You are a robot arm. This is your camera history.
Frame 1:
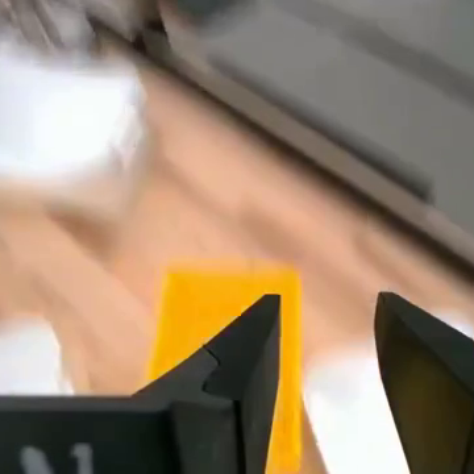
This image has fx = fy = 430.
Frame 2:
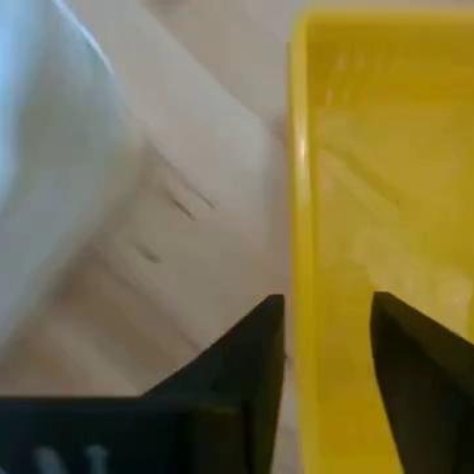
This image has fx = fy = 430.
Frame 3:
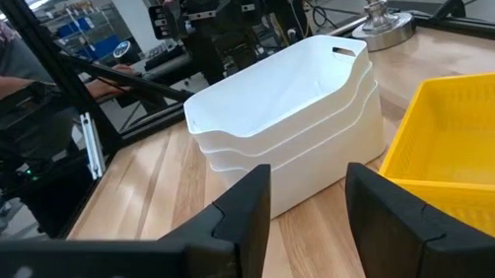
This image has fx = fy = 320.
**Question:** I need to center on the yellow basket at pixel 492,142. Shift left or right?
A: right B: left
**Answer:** A

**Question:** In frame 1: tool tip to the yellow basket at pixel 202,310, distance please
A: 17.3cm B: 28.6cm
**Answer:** B

